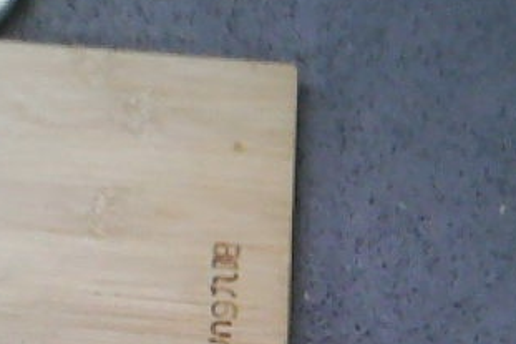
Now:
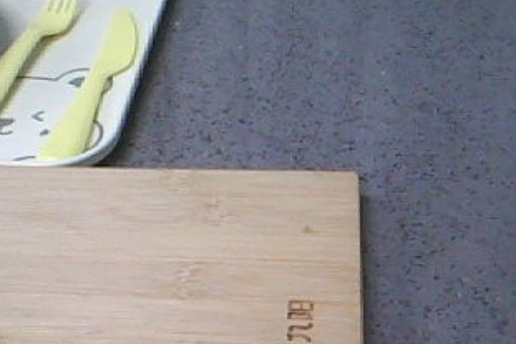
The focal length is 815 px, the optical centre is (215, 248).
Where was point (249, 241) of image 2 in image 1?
[174, 160]
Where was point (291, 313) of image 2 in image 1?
[216, 260]
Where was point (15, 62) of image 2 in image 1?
out of view
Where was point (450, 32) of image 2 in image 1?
out of view
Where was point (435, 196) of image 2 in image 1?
[381, 90]
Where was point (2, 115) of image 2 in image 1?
out of view
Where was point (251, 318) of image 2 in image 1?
[173, 264]
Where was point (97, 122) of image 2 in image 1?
out of view
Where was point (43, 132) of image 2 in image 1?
out of view
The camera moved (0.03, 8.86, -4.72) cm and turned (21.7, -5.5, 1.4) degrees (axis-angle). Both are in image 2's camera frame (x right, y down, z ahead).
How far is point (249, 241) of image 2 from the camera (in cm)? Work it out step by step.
Same point in image 1: (174, 160)
Lens distortion: small
Corrected for the turn = (174, 160) rotated by (-21.7, 5.5, -1.4) degrees = (255, 475)
Shift in y = 475 - 241 = 234 px
Pixels from centre = 475 - 248 = 227 px
Depth = (focal length · move down - pixels from centre · move ahead) / shift = (815 · 8.86 - 227 · (-4.72)) / 234 = (7220.9 - (-1071.44)) / 234 = 8292.34 / 234 = 35.4 cm
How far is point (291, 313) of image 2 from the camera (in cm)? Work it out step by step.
Same point in image 1: (216, 260)
Lens distortion: small
Corrected for the turn = (216, 260) rotated by (-21.7, 5.5, -1.4) degrees = (303, 586)
Shift in y = 586 - 313 = 273 px
Pixels from centre = 586 - 248 = 338 px
Depth = (focal length · move down - pixels from centre · move ahead) / shift = (815 · 8.86 - 338 · (-4.72)) / 273 = (7220.9 - (-1595.36)) / 273 = 8816.26 / 273 = 32.3 cm
